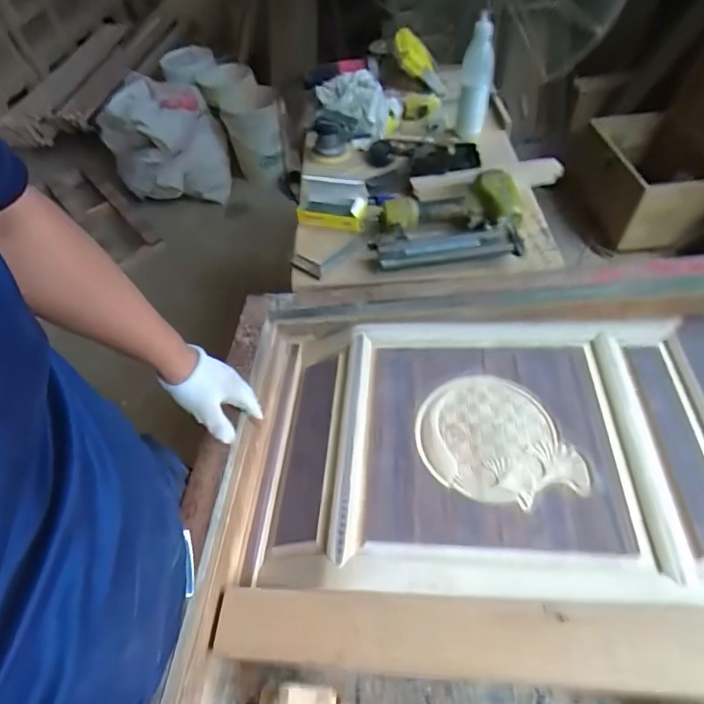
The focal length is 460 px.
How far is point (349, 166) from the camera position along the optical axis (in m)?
1.03

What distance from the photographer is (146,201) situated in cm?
216.9

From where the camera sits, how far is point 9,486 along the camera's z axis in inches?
8.21

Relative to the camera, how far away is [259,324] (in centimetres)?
80.1

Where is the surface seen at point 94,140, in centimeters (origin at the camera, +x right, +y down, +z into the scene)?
(-128.7, -105.8, 231.5)

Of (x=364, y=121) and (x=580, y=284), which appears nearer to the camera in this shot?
(x=580, y=284)

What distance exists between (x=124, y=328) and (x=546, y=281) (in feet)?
1.96

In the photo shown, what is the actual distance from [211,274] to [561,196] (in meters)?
1.40

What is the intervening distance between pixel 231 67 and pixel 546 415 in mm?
2109

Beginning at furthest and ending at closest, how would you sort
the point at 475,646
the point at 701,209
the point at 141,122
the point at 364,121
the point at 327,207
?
the point at 141,122 → the point at 701,209 → the point at 364,121 → the point at 327,207 → the point at 475,646

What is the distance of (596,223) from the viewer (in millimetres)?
1714

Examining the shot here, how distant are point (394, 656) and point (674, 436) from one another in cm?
45.6

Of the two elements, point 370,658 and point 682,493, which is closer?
point 370,658

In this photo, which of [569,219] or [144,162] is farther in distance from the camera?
[144,162]

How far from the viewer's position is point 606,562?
1.727ft

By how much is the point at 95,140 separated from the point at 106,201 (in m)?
0.33

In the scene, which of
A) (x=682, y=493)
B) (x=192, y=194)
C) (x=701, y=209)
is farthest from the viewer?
(x=192, y=194)

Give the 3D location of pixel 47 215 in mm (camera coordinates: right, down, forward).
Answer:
(-250, -111, 379)

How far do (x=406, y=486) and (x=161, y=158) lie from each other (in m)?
1.91

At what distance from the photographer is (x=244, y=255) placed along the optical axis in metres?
1.79

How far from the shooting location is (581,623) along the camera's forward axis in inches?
18.64

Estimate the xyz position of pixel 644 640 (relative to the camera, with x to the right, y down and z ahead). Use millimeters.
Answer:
(289, 286, 459)

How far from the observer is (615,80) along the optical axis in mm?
1946
